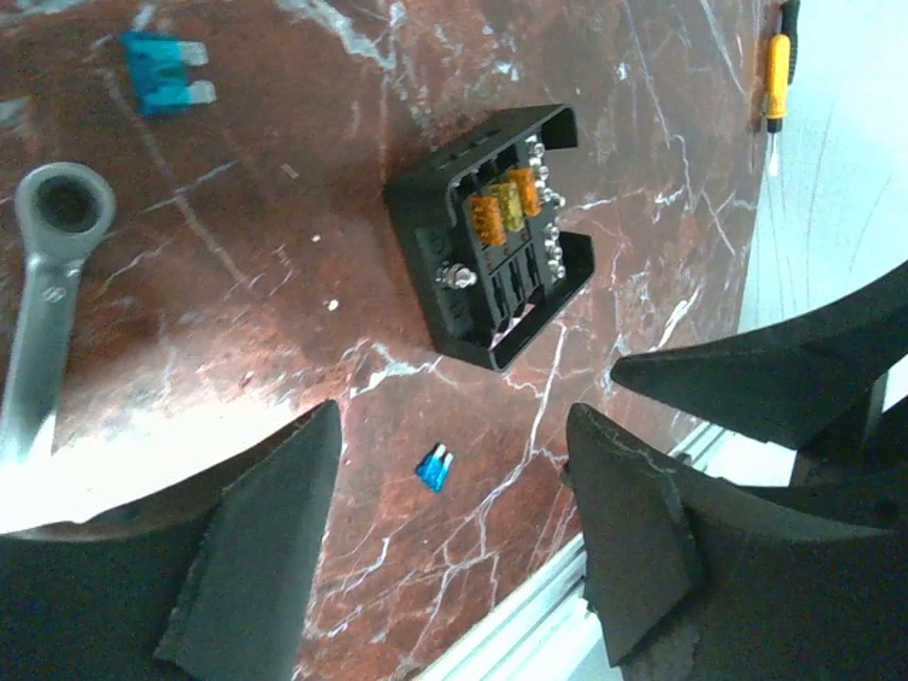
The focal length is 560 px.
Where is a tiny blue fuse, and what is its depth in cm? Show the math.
Pixel: (436, 470)
Edges: (423, 483), (451, 455)
Size in pixels = sqrt((451 - 423)^2 + (483 - 455)^2) = 40 px
Physical size: about 1.9 cm
Depth = focal length * physical size / size in pixels = 560 * 1.9 / 40 = 26.6 cm
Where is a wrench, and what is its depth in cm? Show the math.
Pixel: (44, 300)
Edges: (47, 457), (67, 163)
Size in pixels = sqrt((67 - 47)^2 + (457 - 163)^2) = 295 px
Physical size: about 7.1 cm
Depth = focal length * physical size / size in pixels = 560 * 7.1 / 295 = 13.5 cm
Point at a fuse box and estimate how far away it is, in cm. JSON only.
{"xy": [490, 236], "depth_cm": 21.2}
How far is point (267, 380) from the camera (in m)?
0.183
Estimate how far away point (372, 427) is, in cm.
22.5
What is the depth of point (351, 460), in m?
0.220
